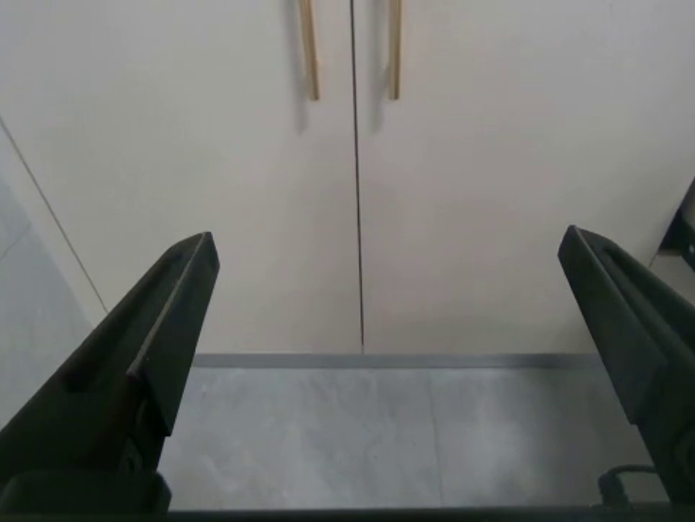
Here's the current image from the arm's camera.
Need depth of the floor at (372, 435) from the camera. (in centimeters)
~75.2 cm.

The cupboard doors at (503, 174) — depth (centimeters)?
~52.8 cm.

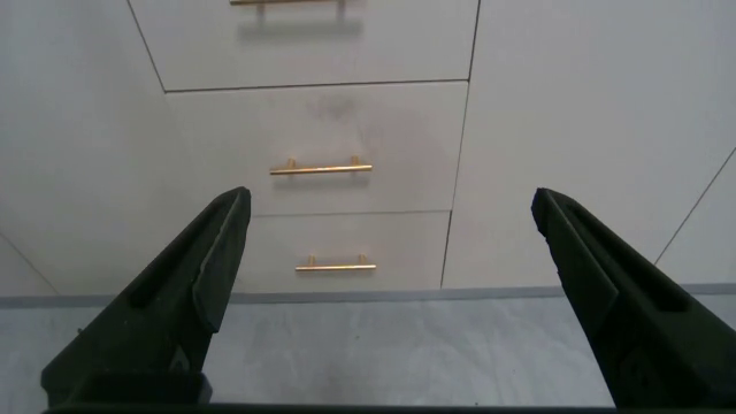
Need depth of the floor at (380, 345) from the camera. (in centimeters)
~72.3 cm.

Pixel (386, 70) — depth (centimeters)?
~46.3 cm.

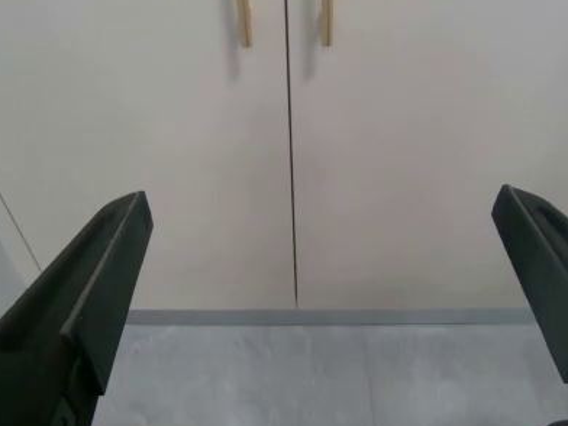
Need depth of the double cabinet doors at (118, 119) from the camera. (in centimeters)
~53.2 cm.

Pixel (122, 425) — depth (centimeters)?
~70.5 cm.

